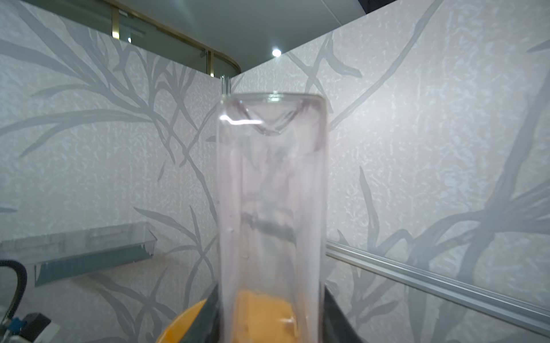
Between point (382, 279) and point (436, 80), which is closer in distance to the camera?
point (436, 80)

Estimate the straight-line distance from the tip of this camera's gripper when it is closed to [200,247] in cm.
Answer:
80.7

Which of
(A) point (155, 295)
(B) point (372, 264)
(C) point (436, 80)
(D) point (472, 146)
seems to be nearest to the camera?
(D) point (472, 146)

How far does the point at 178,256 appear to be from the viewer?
29.45 inches

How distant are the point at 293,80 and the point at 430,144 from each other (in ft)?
1.333

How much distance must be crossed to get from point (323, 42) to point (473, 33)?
1.014 ft

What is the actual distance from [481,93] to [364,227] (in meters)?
0.327

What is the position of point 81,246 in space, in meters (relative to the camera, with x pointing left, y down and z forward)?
(0.525, 0.195, 0.544)

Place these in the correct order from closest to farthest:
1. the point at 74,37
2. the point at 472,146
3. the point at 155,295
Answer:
the point at 472,146 < the point at 74,37 < the point at 155,295

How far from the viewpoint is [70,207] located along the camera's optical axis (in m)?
0.530

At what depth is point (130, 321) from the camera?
64.2cm

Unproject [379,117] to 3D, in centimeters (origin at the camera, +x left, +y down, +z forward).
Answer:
(-26.5, -12.4, 45.8)

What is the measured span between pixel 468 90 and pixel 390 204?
246 millimetres

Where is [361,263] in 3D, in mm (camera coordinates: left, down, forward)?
(-221, 200, 457)

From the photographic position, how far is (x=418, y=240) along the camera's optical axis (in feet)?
1.351

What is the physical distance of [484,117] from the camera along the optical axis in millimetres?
344

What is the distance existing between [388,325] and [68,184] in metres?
0.882

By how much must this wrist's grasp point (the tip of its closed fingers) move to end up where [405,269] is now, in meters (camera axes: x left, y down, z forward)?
(-0.293, 0.142, 0.315)

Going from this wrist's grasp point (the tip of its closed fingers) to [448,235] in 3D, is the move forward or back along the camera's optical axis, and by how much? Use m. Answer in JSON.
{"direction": "forward", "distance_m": 0.285}

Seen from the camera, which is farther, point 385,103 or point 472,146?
point 385,103

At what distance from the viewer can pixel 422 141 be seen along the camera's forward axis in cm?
40.4

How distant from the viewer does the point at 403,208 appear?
0.429 m

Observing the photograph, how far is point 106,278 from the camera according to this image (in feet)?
1.949

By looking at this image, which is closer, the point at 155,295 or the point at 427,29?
the point at 427,29

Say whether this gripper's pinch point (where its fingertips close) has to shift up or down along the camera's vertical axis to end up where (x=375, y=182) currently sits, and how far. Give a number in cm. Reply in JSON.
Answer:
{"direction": "up", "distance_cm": 3.0}

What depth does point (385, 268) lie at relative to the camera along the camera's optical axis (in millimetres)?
431

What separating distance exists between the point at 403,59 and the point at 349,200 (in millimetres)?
324
